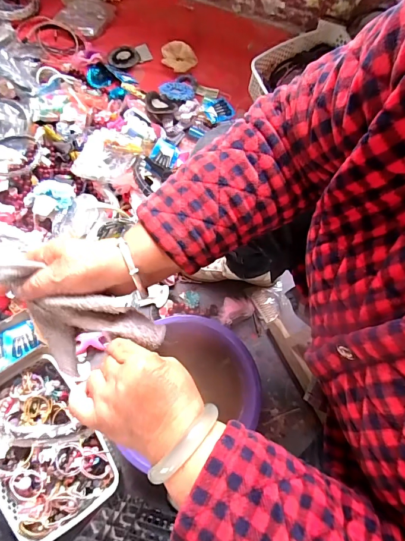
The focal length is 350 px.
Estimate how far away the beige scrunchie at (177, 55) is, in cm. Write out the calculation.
Edge pixels: (161, 59), (197, 59)
Actual size ≈ 10.8 cm
Size in the image = 197 − 161 = 36 px
Depth = focal length × actual size ÷ size in the image = 350 × 10.8 ÷ 36 = 105.0 cm
